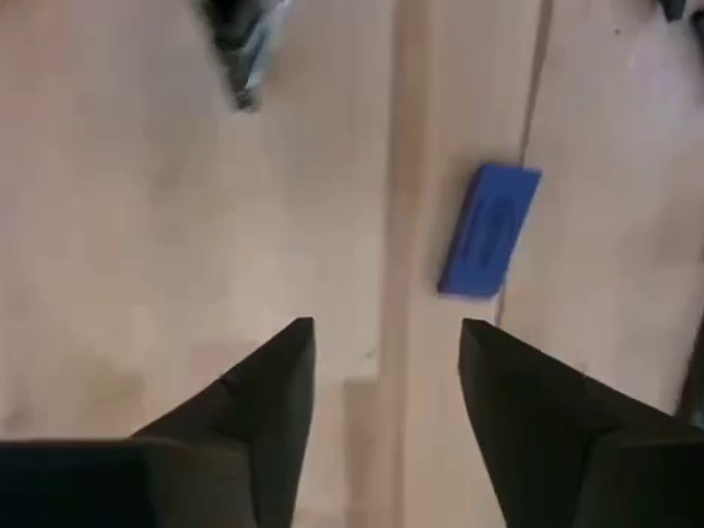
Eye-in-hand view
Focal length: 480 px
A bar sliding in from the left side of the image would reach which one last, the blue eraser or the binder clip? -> the blue eraser
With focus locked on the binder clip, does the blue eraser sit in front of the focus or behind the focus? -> behind the focus
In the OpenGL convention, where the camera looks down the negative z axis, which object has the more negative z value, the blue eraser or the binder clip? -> the blue eraser
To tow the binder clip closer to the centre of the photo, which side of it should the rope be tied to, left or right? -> right
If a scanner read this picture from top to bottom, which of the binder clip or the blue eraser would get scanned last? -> the blue eraser
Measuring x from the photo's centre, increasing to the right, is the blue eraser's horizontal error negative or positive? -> positive
